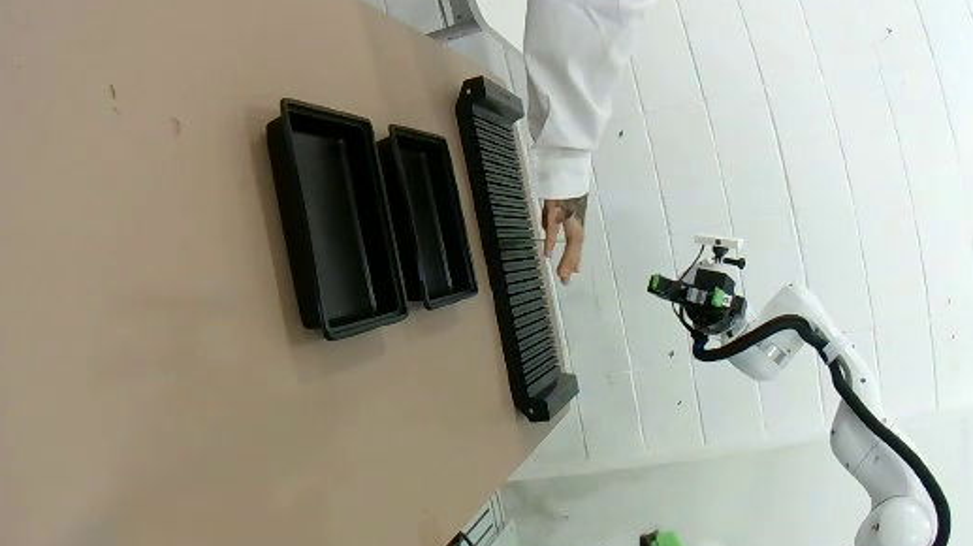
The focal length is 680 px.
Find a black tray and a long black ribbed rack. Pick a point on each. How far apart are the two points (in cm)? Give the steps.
Black tray: at (320, 147), depth ≈ 56.8 cm
Long black ribbed rack: at (488, 110), depth ≈ 90.7 cm
Difference across the image ≈ 21.8 cm
Depth difference = 90.7 - 56.8 = 33.9 cm
Straight-line distance = sqrt(difference across the image^2 + depth difference^2) = sqrt(21.8^2 + 33.9^2) = 40.3 cm
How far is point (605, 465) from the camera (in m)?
2.156
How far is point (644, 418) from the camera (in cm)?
209.1
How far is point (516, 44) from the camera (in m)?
1.294
